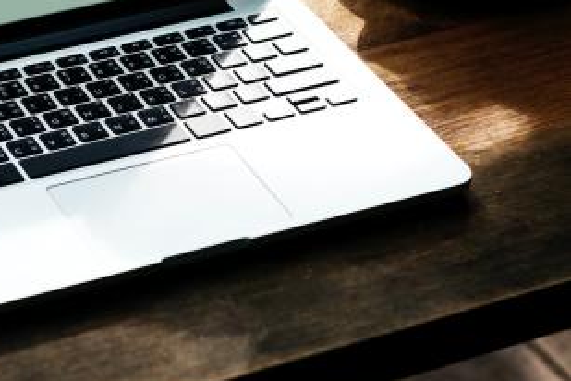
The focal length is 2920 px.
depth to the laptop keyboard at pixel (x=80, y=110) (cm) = 153.6
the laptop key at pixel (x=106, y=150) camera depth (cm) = 150.5
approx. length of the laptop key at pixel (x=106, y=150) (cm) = 8.5
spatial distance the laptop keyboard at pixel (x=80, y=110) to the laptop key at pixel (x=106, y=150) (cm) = 3.9
